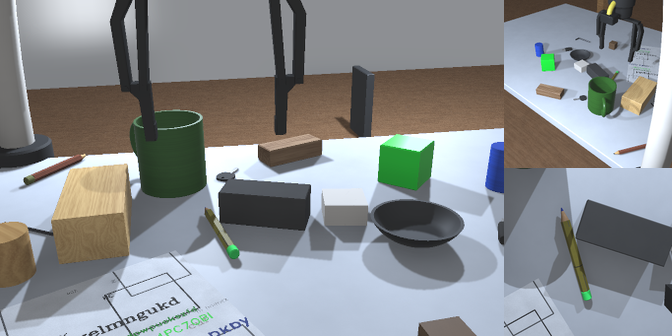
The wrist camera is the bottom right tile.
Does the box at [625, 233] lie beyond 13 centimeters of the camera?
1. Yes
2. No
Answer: 1. Yes
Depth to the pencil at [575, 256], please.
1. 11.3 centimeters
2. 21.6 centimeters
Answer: 2. 21.6 centimeters
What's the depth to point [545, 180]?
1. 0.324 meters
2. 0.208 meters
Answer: 2. 0.208 meters
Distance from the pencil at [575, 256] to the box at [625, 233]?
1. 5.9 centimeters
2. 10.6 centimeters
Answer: 1. 5.9 centimeters
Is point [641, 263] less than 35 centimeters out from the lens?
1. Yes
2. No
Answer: 1. Yes
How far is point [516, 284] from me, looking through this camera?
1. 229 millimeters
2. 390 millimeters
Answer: 1. 229 millimeters
